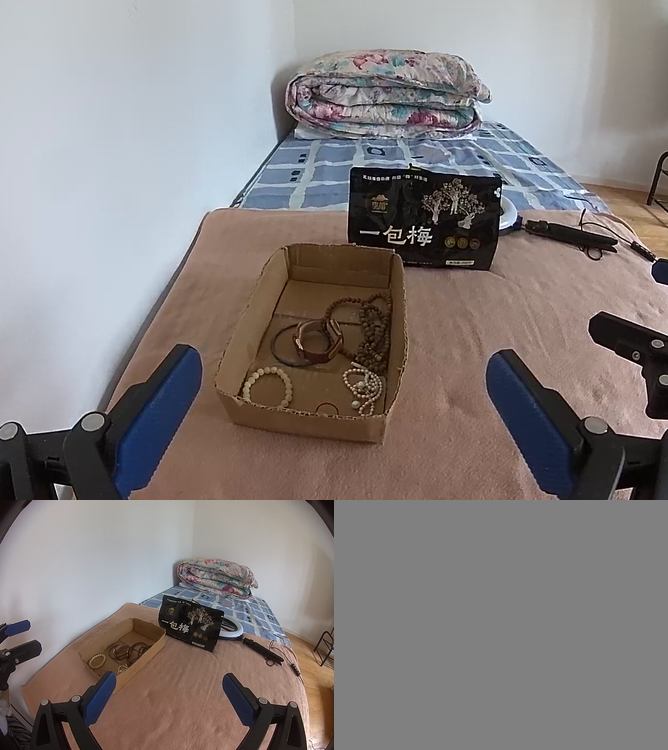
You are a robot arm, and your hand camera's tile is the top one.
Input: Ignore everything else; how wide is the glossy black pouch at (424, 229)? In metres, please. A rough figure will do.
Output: About 0.15 m, judging by the image.
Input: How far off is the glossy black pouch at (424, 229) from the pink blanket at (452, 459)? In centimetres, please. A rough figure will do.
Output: The distance is about 34 cm.
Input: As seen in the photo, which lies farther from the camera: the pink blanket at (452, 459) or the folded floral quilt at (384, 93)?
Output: The folded floral quilt is farther.
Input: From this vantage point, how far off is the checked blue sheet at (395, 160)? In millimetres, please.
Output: 1002 mm or so.
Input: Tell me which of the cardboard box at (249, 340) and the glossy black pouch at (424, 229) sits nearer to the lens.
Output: The cardboard box is closer to the camera.
